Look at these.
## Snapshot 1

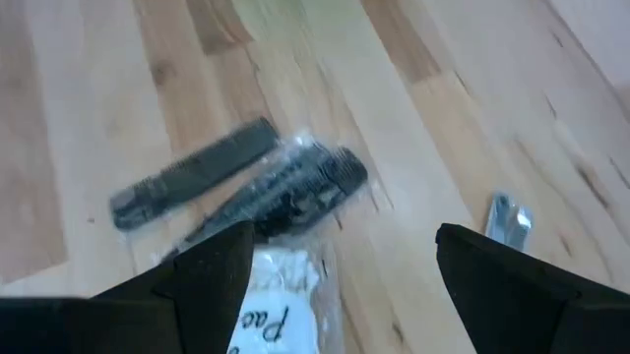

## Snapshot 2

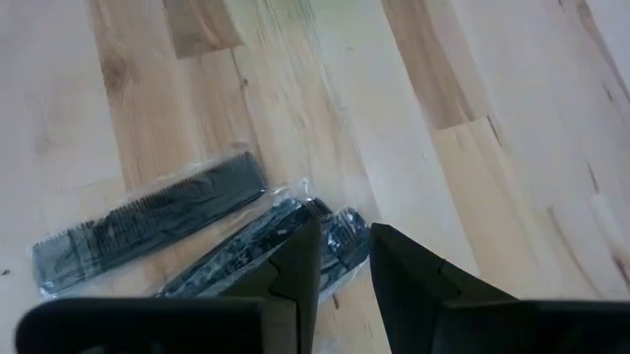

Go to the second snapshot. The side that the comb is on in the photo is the left.
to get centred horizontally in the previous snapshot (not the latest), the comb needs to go right.
